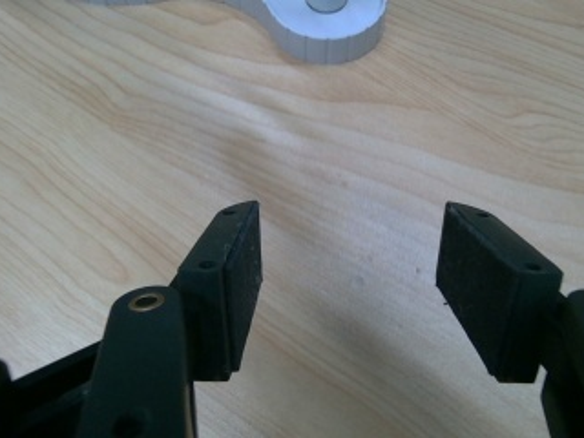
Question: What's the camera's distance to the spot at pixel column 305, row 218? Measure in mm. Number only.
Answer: 158

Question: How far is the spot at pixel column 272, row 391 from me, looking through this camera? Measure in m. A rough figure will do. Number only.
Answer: 0.13

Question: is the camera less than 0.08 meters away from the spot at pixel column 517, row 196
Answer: no

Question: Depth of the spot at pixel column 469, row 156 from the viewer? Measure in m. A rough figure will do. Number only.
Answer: 0.17

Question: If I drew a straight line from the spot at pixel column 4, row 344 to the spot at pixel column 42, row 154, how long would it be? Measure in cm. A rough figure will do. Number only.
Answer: 8

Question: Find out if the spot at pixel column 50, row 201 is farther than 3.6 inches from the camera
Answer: yes

